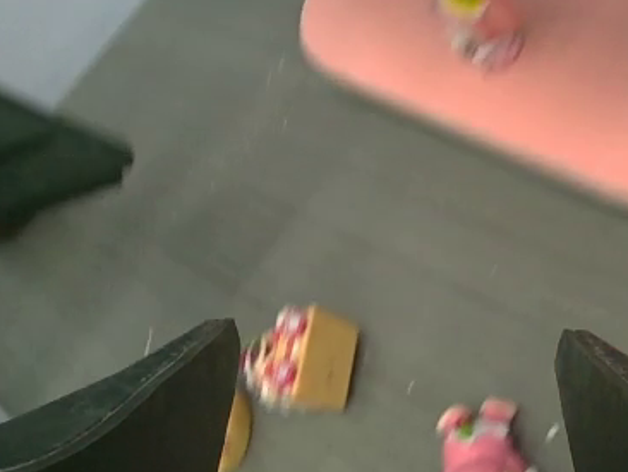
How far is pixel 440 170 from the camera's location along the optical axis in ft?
1.362

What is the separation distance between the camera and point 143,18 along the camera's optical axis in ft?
2.294

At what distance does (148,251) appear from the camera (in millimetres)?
517

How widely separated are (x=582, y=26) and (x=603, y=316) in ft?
0.565

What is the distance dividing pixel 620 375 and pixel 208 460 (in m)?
0.079

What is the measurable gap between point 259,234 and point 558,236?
204 mm

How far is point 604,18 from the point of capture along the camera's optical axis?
1.216 ft

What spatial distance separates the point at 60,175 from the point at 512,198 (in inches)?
9.30

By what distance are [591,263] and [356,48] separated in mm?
226

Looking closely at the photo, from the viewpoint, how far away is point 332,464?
355 mm

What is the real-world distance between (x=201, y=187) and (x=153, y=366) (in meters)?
0.411

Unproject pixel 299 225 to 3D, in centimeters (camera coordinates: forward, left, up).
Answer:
(45.2, 0.9, 0.7)

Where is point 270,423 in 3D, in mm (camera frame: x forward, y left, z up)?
(387, 24, -107)

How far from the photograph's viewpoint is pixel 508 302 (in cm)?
34.8

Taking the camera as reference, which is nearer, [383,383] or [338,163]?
[383,383]

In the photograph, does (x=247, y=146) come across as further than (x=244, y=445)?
Yes

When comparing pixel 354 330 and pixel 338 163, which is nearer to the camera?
pixel 354 330

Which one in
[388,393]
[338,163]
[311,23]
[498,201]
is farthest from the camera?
[311,23]

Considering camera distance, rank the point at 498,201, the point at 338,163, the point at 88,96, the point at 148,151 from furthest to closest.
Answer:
the point at 88,96 > the point at 148,151 > the point at 338,163 > the point at 498,201

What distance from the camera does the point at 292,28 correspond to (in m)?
0.567

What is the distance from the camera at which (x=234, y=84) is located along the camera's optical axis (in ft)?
1.859

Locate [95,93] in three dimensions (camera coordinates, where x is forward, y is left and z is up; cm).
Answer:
(67.1, 20.4, 13.4)

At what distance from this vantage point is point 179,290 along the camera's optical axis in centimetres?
48.0
